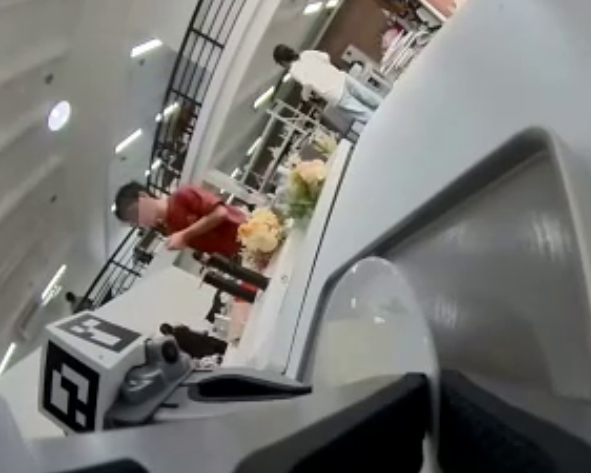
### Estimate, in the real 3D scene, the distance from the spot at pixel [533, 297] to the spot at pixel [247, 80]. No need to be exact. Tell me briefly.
Roughly 6117 millimetres.

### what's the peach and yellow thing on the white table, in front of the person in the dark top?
a bunch of flowers

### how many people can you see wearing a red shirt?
there's one person in a red shirt.

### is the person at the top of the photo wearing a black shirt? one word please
no

